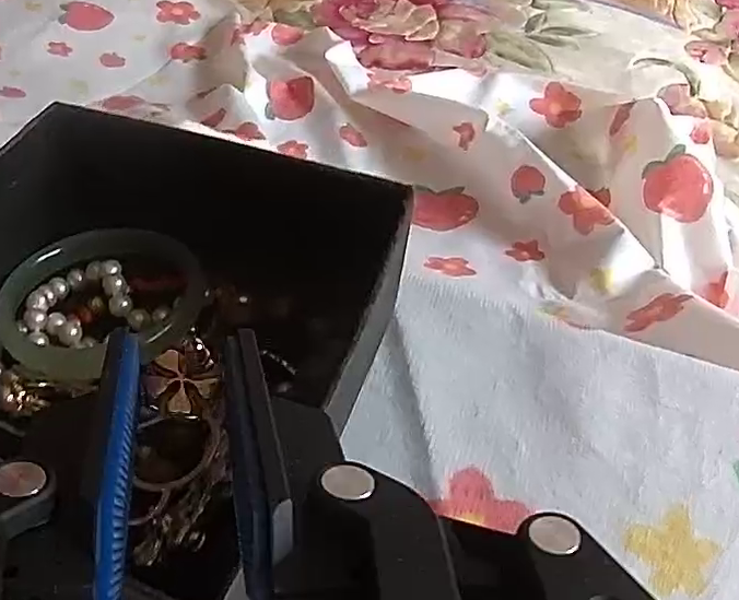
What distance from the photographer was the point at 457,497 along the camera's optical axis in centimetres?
19.0

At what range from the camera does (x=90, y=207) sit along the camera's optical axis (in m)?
0.23

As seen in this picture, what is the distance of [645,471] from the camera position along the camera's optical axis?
19.8cm

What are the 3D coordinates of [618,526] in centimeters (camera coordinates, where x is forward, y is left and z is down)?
(18.6, -7.8, 6.9)

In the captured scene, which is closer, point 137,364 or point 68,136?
point 137,364

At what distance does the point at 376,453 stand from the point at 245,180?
90 mm

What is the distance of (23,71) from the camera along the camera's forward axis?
686mm

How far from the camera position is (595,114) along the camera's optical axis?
75.9 cm

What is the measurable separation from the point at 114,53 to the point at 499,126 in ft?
1.63

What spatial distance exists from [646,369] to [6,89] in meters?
0.70

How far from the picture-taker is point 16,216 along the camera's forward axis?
199mm

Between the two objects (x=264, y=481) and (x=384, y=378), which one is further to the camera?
(x=384, y=378)

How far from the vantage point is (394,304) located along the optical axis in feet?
0.72

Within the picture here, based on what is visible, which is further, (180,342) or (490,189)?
(490,189)

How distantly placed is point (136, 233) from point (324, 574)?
0.576ft

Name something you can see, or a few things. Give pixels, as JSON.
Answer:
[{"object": "pale green bangle", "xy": [8, 310]}, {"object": "pearl strand", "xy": [65, 328]}]

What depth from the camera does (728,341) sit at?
34.8 cm

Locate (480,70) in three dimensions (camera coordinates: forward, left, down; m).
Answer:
(0.831, -0.153, -0.286)
